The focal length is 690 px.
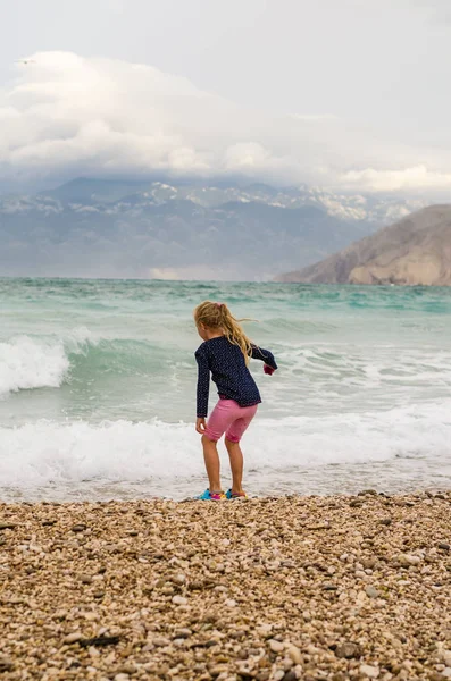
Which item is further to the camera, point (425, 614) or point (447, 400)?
point (447, 400)

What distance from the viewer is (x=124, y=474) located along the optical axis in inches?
291

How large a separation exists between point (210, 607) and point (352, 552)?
4.29 ft

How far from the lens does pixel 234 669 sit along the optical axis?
9.98 ft

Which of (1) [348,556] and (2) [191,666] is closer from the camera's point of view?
(2) [191,666]

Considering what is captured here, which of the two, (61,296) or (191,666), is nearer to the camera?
(191,666)

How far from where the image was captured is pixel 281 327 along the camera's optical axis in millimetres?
25047

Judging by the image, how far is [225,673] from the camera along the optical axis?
3.01 metres

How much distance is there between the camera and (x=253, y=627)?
3.39 meters

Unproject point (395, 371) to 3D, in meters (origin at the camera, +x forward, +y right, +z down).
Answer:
(15.08, 3.73, 0.68)

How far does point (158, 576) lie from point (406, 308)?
39.4m

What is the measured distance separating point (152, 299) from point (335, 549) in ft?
118

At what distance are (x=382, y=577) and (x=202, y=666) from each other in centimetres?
151

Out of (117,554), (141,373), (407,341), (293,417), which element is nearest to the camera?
(117,554)

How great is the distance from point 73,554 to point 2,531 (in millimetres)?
780

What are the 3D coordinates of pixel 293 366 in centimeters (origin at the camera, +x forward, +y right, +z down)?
(1578, 156, 58)

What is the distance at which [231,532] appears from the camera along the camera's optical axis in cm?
483

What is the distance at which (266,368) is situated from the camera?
614 centimetres

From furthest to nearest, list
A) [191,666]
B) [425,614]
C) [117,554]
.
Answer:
[117,554]
[425,614]
[191,666]

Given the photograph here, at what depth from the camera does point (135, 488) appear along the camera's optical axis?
6.92 meters

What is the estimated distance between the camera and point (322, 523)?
16.8ft

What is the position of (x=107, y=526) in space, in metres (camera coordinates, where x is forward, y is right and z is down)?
(4.96, -0.85, 1.34)

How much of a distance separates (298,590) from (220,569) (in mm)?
497
